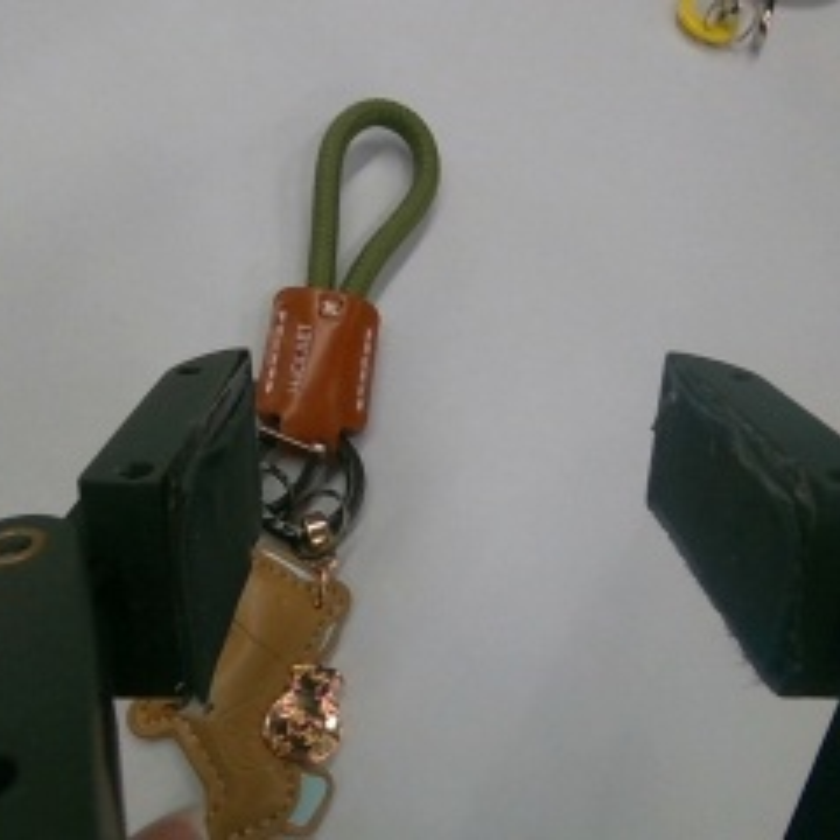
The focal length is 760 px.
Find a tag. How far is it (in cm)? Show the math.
Pixel: (313, 386)
Edge pixels: (268, 359), (371, 376)
Size in the image = √((371 - 268)² + (376 - 359)²) = 104 px
True size ≈ 2.4 cm
Distance = focal length · true size / size in the image = 760 · 2.4 / 104 = 17.5 cm
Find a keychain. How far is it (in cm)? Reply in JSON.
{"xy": [257, 740], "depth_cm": 14.7}
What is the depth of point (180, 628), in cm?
7.8
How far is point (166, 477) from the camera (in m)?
0.08
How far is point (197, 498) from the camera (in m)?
0.08
